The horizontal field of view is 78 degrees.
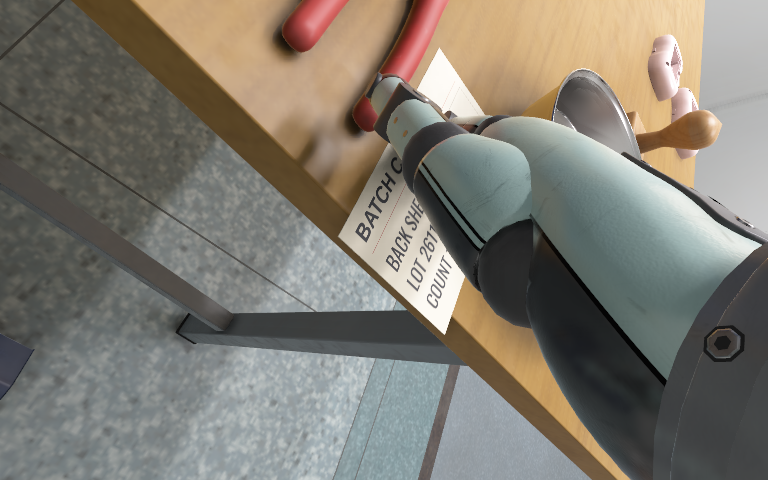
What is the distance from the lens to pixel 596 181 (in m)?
0.083

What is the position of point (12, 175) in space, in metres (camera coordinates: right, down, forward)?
(-0.447, -0.078, 0.567)

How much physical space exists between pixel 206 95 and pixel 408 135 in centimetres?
7.8

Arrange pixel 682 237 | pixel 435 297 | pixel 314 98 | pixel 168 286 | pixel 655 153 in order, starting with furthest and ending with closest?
1. pixel 168 286
2. pixel 655 153
3. pixel 435 297
4. pixel 314 98
5. pixel 682 237

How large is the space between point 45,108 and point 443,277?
32.16 inches

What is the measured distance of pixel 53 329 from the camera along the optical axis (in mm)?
734

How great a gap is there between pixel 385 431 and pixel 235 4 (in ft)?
3.844

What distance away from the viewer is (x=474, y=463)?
1425 millimetres

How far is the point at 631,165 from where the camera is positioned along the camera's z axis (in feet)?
0.296

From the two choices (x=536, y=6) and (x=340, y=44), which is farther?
(x=536, y=6)

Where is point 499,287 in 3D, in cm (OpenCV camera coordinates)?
(2.2, 0.9, 8.9)

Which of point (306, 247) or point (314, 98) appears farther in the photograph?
point (306, 247)

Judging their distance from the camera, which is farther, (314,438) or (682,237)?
(314,438)

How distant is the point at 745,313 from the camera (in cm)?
4.8

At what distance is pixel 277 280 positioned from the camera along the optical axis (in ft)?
3.356

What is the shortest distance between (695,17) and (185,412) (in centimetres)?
110.0

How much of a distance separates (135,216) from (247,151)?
29.98 inches

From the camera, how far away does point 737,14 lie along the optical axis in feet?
10.378

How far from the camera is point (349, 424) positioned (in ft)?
3.652

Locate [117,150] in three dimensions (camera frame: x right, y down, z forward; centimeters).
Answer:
(-46.8, -15.7, 82.9)

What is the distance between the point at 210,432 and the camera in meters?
0.884

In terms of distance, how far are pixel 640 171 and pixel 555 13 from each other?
0.331m

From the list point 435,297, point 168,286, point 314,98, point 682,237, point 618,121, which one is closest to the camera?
point 682,237
